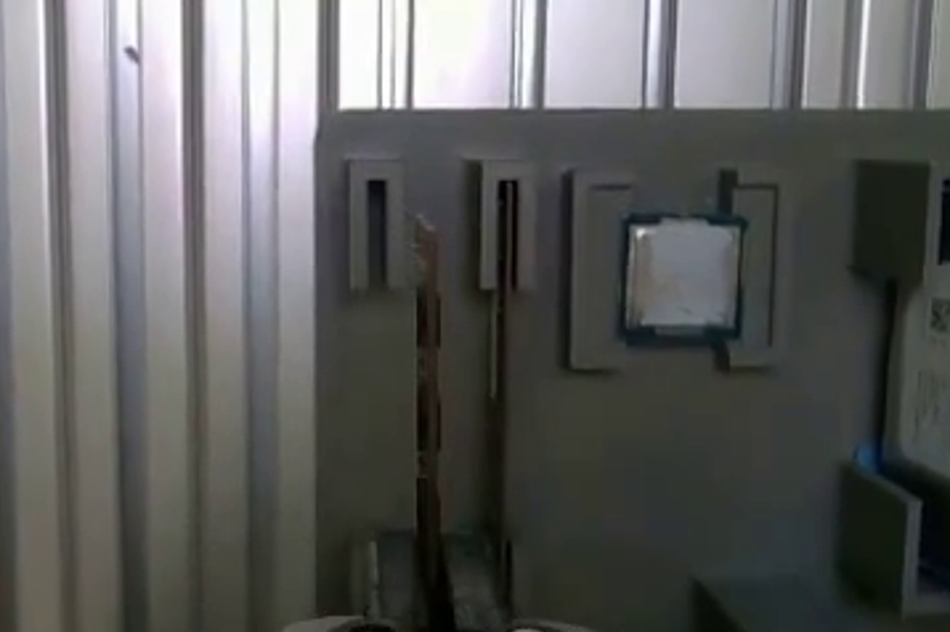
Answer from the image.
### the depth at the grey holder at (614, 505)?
approximately 316 millimeters

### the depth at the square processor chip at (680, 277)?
approximately 297 millimeters

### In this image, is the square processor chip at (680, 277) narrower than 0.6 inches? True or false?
false

